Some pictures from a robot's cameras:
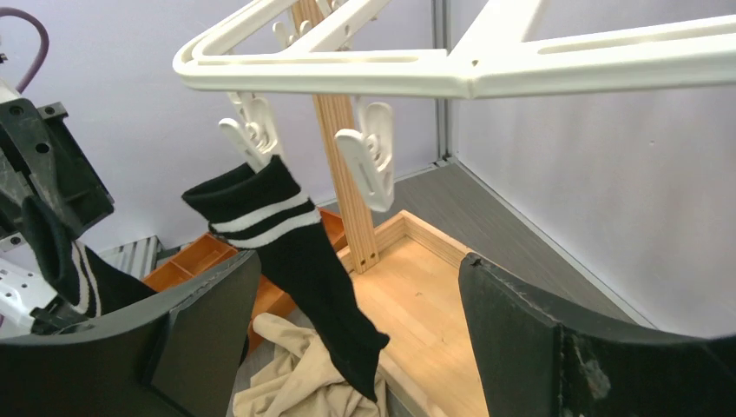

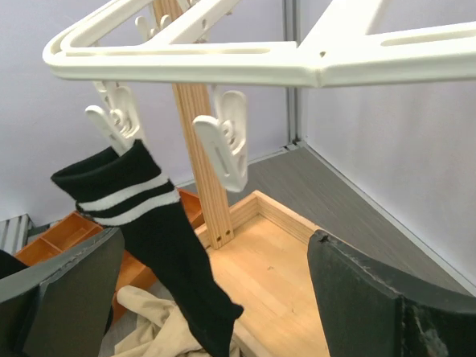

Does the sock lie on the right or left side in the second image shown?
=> left
